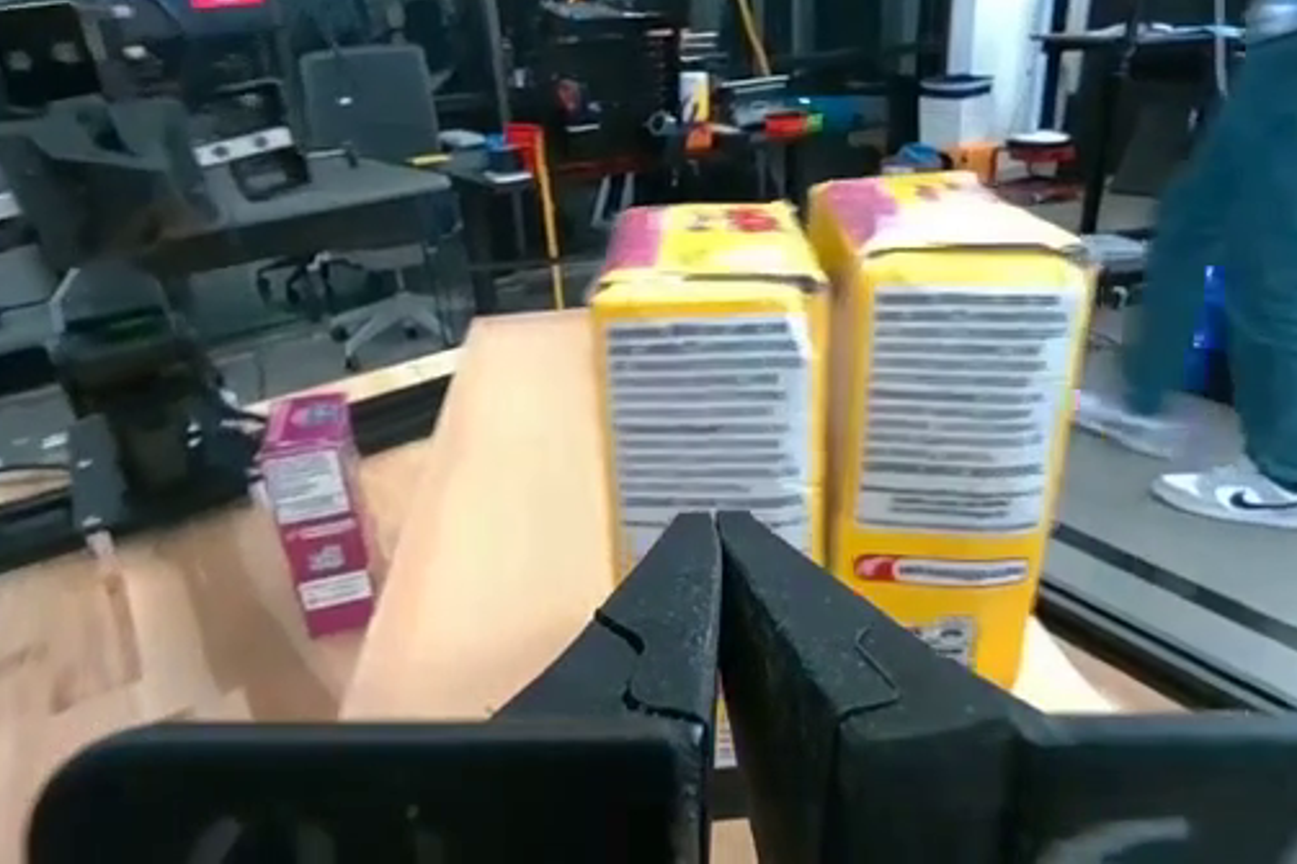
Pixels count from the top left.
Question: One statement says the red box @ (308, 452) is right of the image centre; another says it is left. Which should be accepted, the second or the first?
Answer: the second

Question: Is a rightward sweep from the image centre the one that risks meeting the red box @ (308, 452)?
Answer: no

